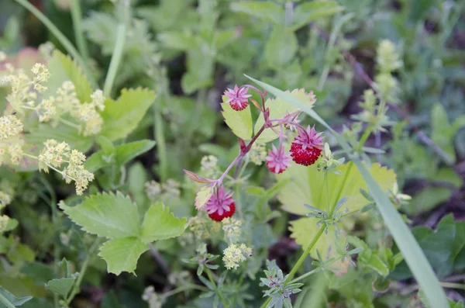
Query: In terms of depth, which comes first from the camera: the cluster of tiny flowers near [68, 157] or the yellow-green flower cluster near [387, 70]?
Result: cluster of tiny flowers
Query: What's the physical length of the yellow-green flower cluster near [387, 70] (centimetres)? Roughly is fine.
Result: 3
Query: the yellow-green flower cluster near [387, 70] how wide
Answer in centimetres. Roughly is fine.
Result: 1
